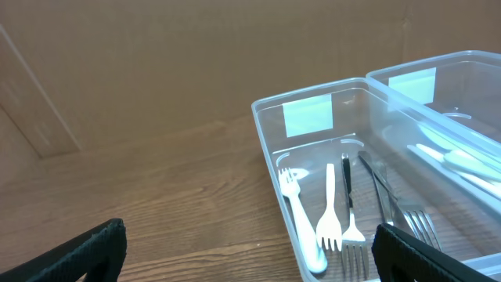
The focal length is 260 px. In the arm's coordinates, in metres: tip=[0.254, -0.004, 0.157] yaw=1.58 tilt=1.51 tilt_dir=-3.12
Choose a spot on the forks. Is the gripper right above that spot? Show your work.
Forks: pixel (329, 211)
Going straight down, the gripper lands: below the picture
Error right in the picture ~ 0.064 m
Error up in the picture ~ 0.155 m
Picture right, in the arm's axes = (cos(yaw), sin(yaw)) = (cos(1.58), sin(1.58)) = (-0.009, 1.000)
Picture up, in the arm's axes = (-sin(yaw), cos(yaw)) = (-1.000, -0.009)
Move = error right * picture right + error up * picture up = 0.064 * (-0.009, 1.000) + 0.155 * (-1.000, -0.009) = (-0.156, 0.063) m
Goal = tip + move = (0.254, -0.004) + (-0.156, 0.063) = (0.098, 0.059) m
Length of the move = sqrt((-0.156)**2 + 0.063**2) = 0.168 m
Lined up (within 0.02 m)? 0.168 >= 0.02, so no
